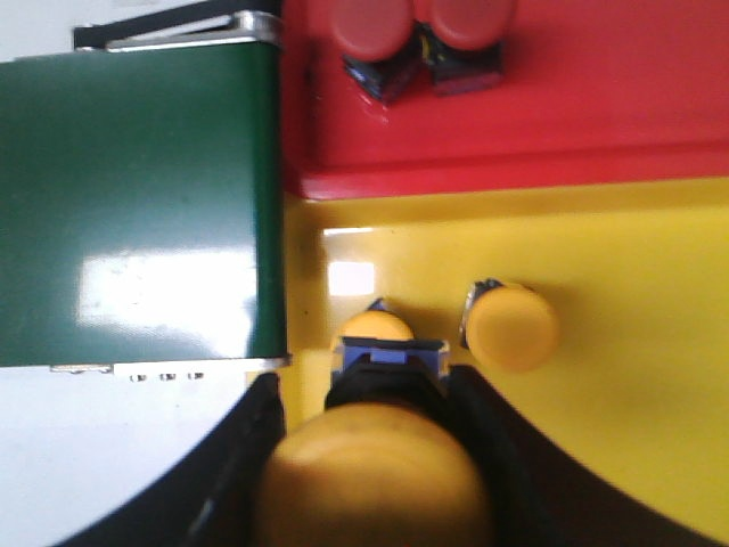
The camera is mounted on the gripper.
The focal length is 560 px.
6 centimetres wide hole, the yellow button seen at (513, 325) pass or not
Yes
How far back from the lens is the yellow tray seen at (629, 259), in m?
0.302 metres
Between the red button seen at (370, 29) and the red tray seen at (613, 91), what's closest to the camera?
The red button
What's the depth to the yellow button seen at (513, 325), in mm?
236 millimetres
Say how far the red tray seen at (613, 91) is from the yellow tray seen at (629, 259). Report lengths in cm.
9.1 centimetres
